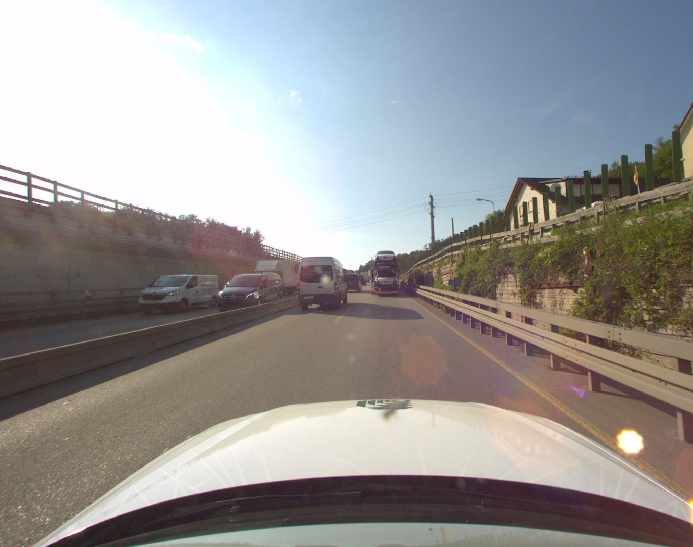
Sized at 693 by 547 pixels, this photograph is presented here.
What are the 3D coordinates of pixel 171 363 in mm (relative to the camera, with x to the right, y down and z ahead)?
(-3099, 1611, 6341)

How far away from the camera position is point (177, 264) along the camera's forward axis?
27.9 meters

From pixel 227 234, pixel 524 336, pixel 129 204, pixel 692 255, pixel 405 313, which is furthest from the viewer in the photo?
pixel 227 234

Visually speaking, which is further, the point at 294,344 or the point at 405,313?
the point at 405,313

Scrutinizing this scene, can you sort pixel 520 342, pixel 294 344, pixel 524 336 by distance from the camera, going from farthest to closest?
1. pixel 294 344
2. pixel 520 342
3. pixel 524 336

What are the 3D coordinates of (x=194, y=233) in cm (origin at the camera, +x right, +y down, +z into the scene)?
(-1202, -321, 2818)

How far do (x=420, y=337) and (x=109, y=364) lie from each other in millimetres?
6334

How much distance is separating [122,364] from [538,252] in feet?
30.6

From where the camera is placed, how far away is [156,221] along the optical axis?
23978 millimetres

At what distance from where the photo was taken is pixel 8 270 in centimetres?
1605

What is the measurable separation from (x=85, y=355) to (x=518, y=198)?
40.8 meters

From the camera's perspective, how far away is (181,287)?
17.3 m

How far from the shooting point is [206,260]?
104 feet

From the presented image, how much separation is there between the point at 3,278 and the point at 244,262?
77.5 ft

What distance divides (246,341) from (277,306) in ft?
26.0

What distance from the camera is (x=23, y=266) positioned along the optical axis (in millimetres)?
16622

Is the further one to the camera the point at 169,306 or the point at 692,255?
the point at 169,306

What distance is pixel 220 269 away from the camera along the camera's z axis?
35085 mm

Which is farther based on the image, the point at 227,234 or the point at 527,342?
the point at 227,234

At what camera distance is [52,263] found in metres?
18.0

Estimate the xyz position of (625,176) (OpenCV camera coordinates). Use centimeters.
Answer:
(783, -267, 854)

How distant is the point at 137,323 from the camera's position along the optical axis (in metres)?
13.3

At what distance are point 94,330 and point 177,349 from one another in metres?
5.75
